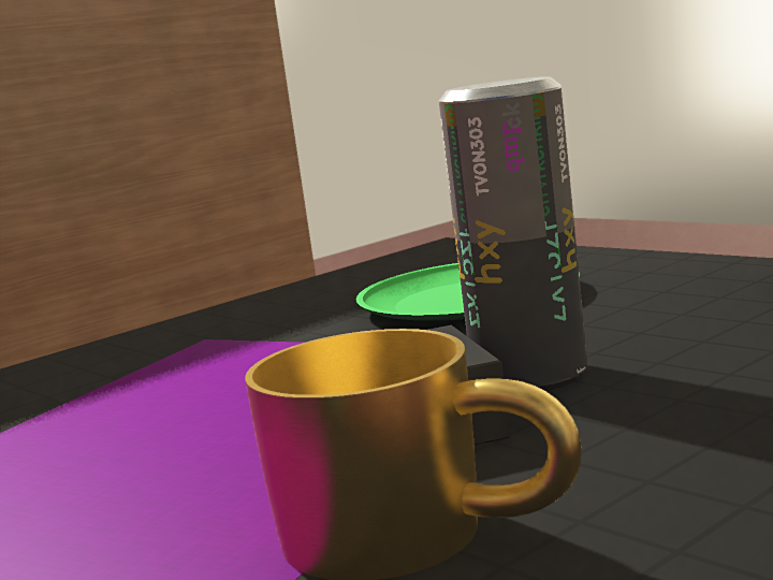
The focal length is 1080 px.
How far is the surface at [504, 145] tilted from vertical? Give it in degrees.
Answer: roughly 0°
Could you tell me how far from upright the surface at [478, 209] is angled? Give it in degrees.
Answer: roughly 0°
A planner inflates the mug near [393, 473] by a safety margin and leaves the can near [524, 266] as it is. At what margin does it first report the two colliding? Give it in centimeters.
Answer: roughly 9.8 cm
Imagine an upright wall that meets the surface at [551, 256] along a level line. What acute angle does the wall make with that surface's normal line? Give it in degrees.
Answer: roughly 90°
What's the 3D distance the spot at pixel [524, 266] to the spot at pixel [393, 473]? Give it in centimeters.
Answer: roughly 16.5 cm
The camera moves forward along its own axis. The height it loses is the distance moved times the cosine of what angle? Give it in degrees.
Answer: roughly 77°
